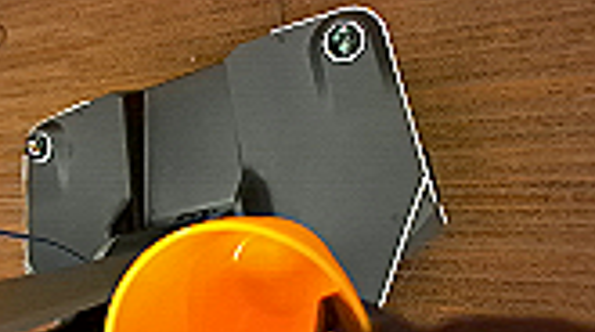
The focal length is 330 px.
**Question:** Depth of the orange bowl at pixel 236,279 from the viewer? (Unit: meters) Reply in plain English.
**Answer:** Its depth is about 0.163 meters.

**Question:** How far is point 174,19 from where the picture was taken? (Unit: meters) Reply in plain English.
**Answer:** Point 174,19 sits about 0.744 meters away.

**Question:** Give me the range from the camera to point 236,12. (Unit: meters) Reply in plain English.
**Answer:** It's about 0.713 meters away.

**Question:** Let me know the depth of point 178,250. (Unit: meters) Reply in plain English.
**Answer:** Depth: 0.127 meters.

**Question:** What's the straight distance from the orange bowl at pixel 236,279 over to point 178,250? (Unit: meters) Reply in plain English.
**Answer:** That's roughly 0.046 meters.

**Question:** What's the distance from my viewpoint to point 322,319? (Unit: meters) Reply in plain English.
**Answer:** Around 0.114 meters.

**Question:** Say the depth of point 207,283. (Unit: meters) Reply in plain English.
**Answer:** About 0.150 meters from the camera.

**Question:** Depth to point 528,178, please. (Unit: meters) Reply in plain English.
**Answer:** It's roughly 0.550 meters from the lens.

